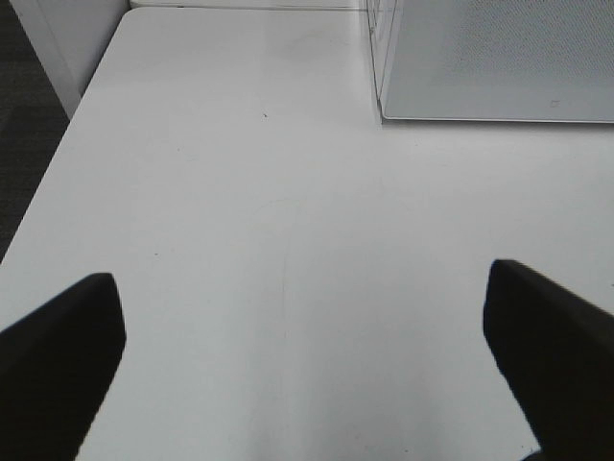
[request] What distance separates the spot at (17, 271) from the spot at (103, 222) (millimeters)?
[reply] 80 mm
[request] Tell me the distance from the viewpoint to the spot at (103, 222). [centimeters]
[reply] 45.2 cm
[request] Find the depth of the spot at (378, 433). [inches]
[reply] 13.2 in
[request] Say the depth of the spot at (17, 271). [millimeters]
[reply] 417 mm
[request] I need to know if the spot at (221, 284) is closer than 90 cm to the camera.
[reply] Yep
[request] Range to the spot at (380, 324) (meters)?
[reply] 0.387 m
